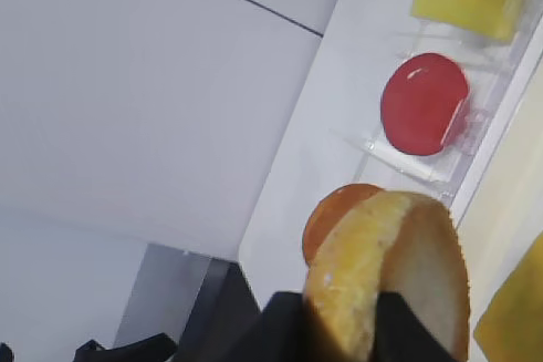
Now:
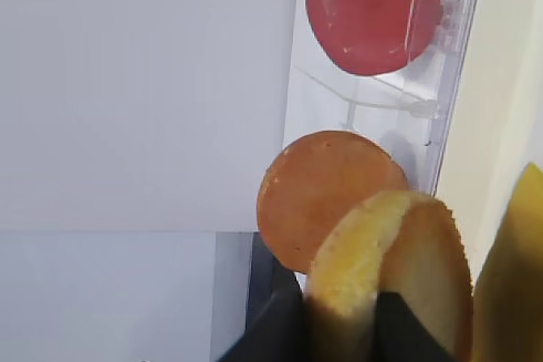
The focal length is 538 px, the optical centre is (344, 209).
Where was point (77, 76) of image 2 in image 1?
[103, 89]
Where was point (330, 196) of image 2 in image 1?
hidden
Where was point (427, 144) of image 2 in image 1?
hidden
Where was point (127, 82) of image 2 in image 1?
[145, 105]
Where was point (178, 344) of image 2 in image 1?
hidden
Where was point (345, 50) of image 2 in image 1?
[399, 135]
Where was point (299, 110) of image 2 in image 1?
[291, 164]
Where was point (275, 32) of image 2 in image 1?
[281, 96]
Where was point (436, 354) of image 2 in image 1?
on the gripper
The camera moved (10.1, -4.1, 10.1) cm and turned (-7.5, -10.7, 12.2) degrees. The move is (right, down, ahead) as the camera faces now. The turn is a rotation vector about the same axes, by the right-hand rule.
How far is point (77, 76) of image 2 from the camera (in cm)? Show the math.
In image 1: (103, 89)
Lens distortion: small
Without the rotation = (103, 89) rotated by (7.5, 10.7, -12.2) degrees = (184, 66)
Parallax in x = 184 - 77 = 107 px
Pixels from centre = 184 - 344 = -160 px
Depth = (focal length * move right - pixels from centre * move ahead) / parallax = (538 * 10.1 - (-160) * 10.1) / 107 = (5433.8 - (-1616)) / 107 = 7049.8 / 107 = 65.9 cm
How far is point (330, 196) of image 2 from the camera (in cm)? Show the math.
In image 1: hidden, so can't triangulate
Depth by eye ≈ 32.5 cm
